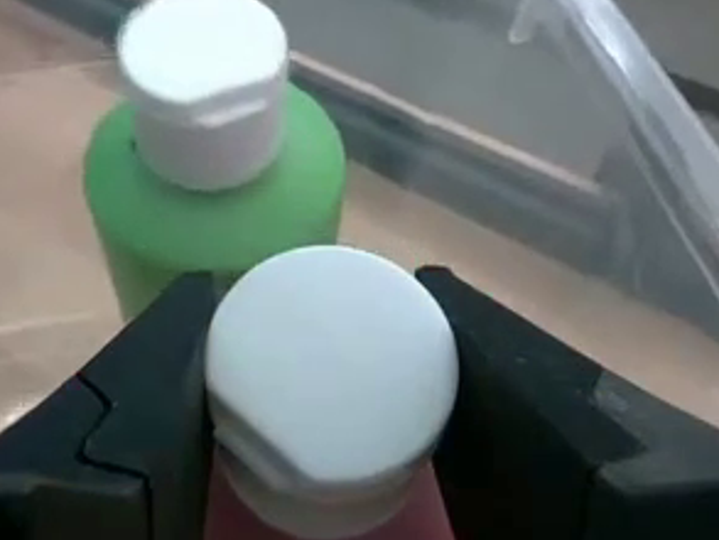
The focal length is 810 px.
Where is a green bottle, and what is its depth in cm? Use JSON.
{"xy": [217, 173], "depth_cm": 13.5}
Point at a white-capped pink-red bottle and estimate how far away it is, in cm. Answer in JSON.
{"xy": [317, 477], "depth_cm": 8.0}
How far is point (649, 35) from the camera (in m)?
1.663
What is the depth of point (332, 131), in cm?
15.7
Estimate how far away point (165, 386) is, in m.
0.073
